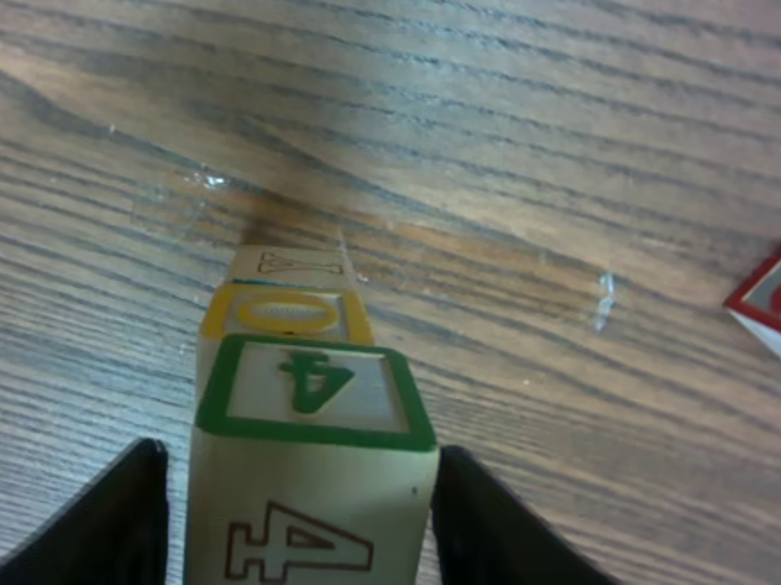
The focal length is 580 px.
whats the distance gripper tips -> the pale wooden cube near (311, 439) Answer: I'd put it at 2.6 cm.
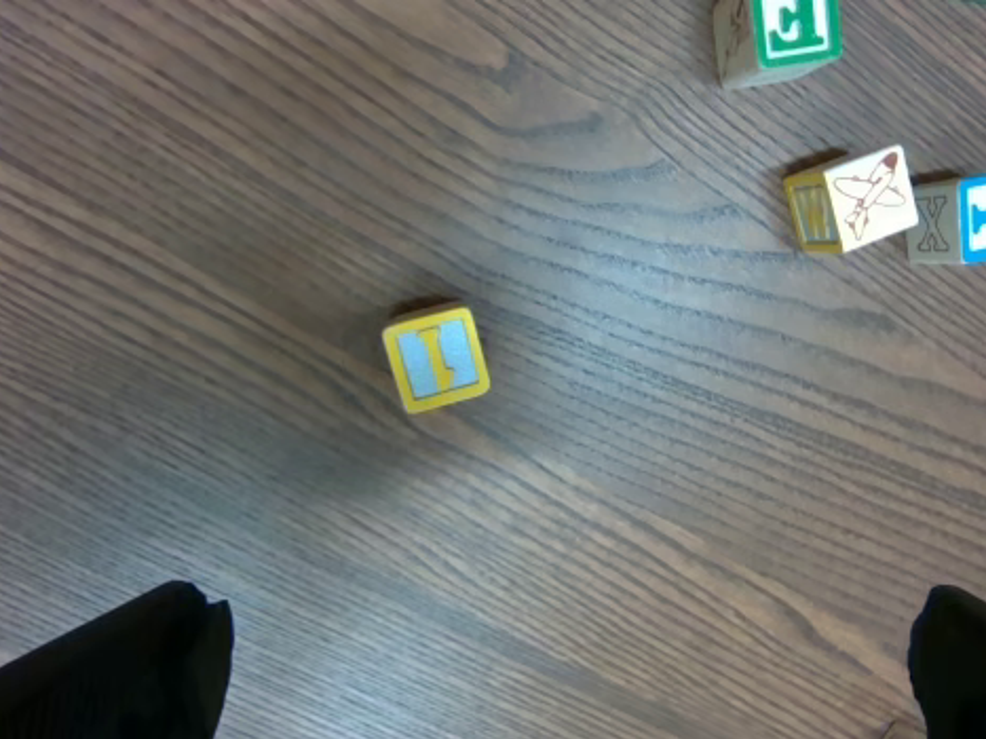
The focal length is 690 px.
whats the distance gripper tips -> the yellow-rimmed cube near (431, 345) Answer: I'd put it at 14.2 cm.
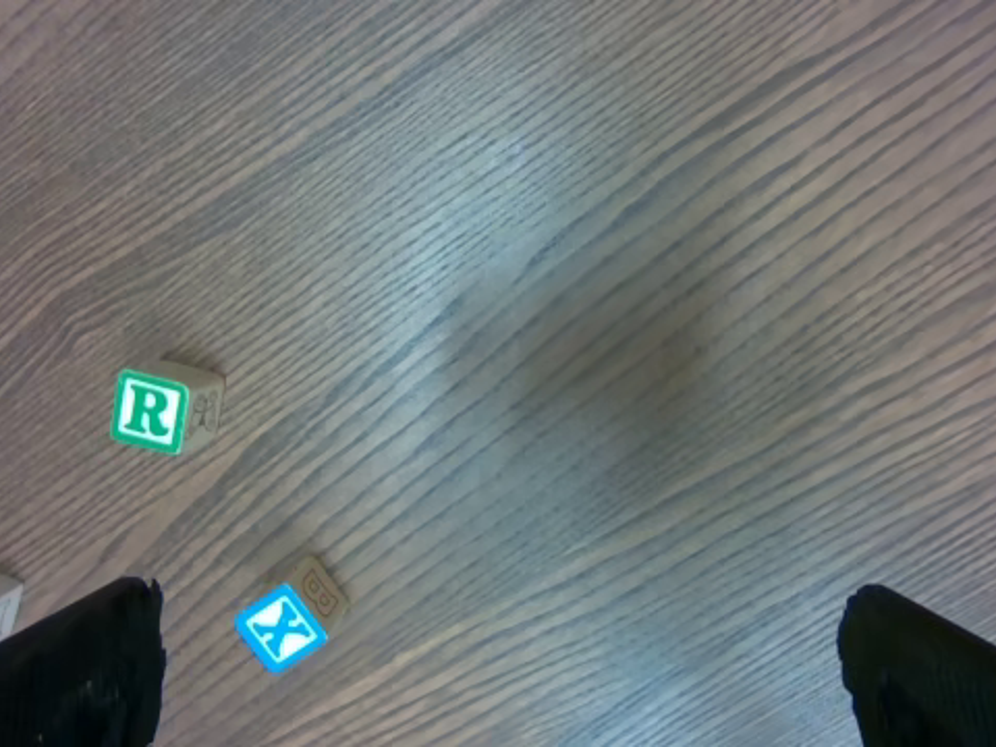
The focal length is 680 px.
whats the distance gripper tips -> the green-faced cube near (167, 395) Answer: I'd put it at 22.3 cm.
